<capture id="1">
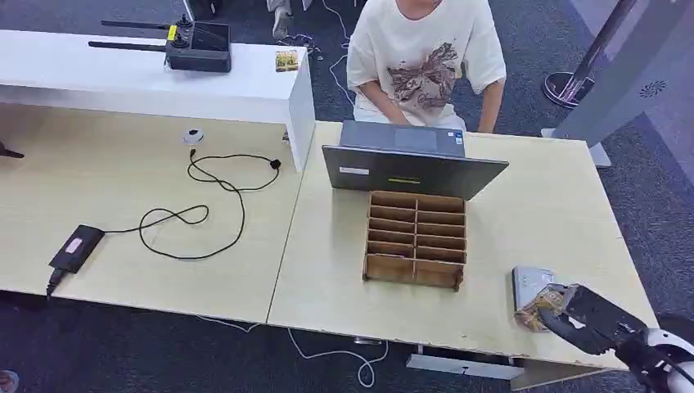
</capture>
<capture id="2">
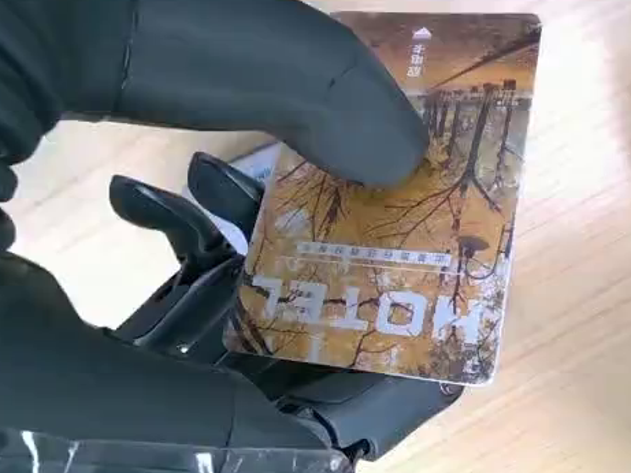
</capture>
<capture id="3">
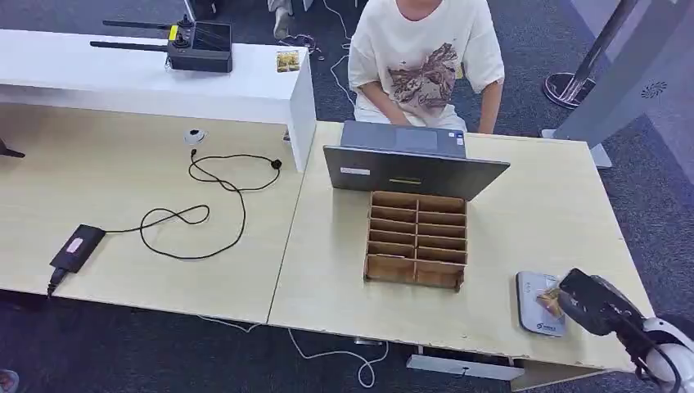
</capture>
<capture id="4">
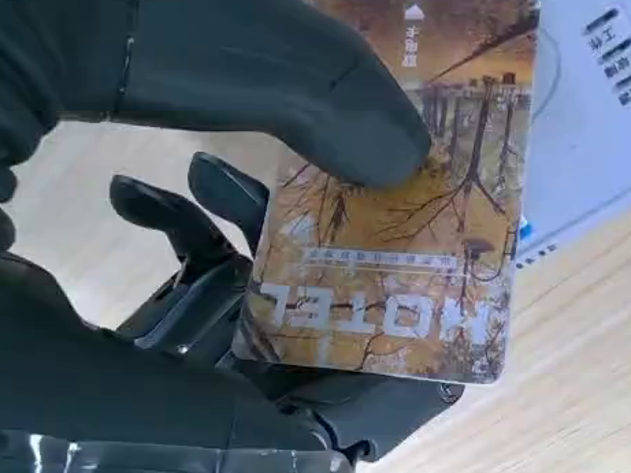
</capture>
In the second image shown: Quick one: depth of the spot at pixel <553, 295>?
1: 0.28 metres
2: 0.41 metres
1
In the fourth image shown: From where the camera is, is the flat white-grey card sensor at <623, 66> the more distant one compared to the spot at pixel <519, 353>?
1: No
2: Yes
1
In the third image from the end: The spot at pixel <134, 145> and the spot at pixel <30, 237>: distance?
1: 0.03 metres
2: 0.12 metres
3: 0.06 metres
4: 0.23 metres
3
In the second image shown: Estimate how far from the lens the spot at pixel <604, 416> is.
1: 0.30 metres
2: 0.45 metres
1
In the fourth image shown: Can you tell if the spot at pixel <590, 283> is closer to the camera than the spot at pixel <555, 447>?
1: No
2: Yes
2
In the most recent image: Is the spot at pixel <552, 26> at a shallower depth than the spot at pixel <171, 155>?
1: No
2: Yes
2
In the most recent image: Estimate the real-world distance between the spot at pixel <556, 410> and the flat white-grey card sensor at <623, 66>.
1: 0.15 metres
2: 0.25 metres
1
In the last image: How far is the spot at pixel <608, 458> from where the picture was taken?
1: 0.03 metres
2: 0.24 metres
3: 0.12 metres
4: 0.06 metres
2
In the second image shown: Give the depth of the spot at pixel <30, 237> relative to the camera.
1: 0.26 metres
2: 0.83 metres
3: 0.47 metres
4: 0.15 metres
1
